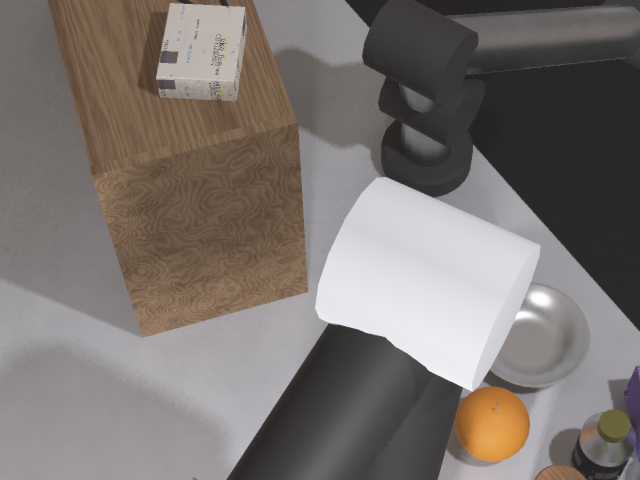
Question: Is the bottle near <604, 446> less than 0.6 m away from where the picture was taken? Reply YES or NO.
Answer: NO

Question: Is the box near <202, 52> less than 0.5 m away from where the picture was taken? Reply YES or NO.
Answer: NO

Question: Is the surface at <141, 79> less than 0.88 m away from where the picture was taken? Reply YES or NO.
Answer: NO

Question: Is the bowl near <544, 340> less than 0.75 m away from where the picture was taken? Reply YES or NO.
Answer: NO

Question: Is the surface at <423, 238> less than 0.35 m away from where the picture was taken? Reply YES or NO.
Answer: NO

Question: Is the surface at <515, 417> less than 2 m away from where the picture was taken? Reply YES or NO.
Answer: YES

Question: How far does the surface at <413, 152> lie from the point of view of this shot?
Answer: 1.48 m

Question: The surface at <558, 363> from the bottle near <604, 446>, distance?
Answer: 0.16 m

